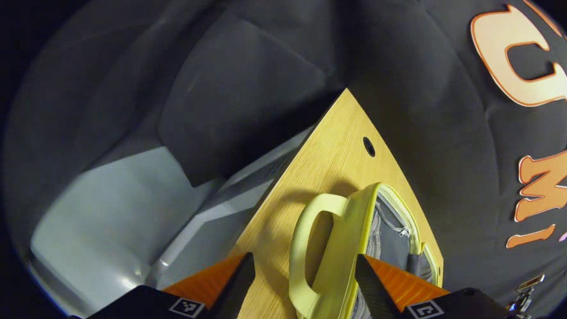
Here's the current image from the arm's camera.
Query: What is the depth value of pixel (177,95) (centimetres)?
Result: 51.4 centimetres
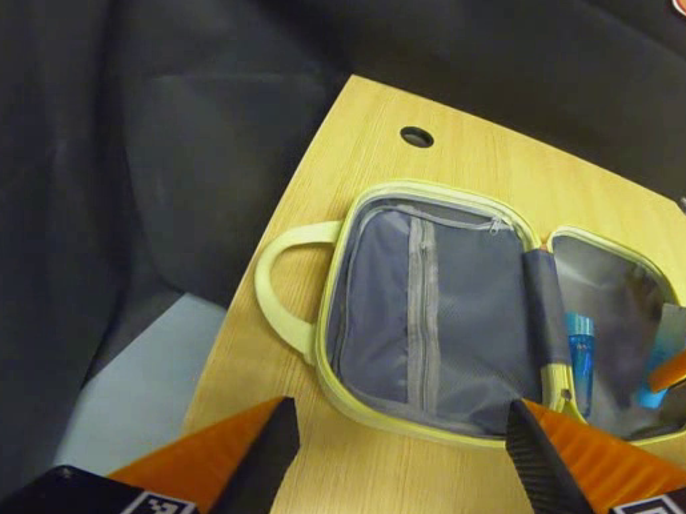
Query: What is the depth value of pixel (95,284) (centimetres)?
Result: 78.6 centimetres
